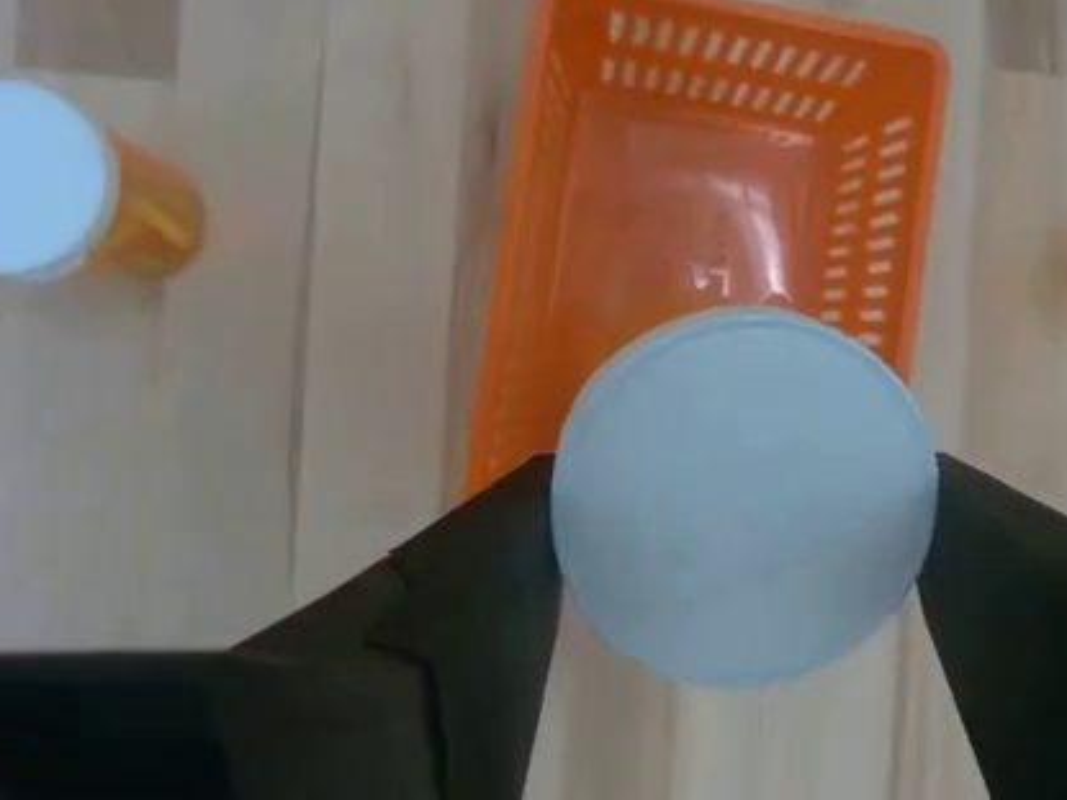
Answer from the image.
- depth to the white cap at x=744, y=469: 93 mm
- distance the basket at x=726, y=145 to the white cap at x=744, y=469: 200 mm
- the white cap at x=744, y=469 real width: 43 mm
- the basket at x=726, y=145 camera range: 276 mm
